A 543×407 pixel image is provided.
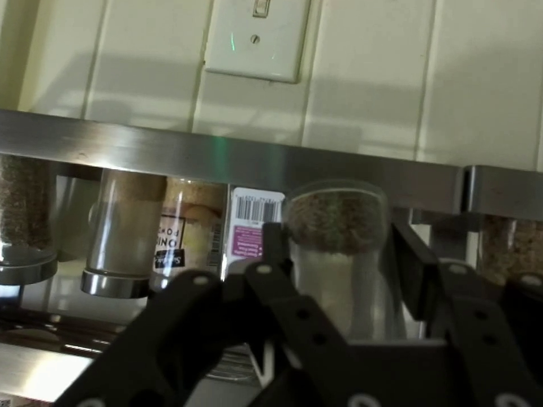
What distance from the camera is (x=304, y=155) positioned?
21.5 cm

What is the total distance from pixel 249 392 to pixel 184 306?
125mm

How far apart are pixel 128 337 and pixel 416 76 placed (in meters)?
0.28

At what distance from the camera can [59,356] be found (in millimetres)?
209

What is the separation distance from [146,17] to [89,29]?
4.5 centimetres

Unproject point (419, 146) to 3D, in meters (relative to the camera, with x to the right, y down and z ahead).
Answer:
(0.106, -0.041, 0.300)

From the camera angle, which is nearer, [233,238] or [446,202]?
[446,202]

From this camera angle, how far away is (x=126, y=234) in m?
0.26

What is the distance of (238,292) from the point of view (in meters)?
0.12

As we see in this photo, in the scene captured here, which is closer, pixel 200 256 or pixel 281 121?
pixel 200 256

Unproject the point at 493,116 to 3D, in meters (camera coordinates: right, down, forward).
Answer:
(0.157, -0.062, 0.301)

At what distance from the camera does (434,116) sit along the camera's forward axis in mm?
302

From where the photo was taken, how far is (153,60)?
31.2cm

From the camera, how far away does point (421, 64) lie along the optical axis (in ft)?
1.00

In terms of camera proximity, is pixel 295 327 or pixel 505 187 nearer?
pixel 295 327

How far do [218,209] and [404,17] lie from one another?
0.20 metres

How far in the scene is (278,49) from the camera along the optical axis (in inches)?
12.03
